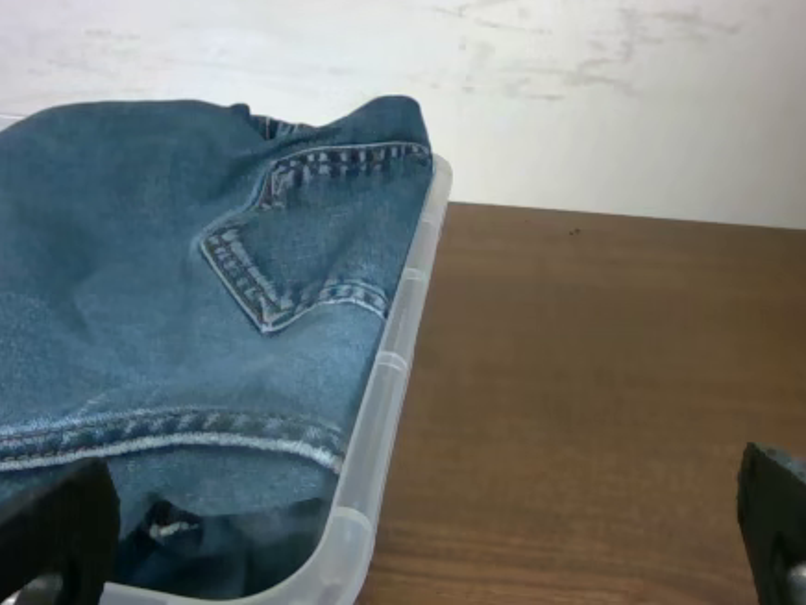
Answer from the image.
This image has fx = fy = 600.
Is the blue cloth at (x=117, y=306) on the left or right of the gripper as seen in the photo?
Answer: left
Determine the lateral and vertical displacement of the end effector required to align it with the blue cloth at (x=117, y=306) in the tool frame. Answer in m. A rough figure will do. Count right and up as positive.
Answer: -0.10, -0.03
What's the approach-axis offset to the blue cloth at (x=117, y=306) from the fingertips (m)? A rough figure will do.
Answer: 0.12
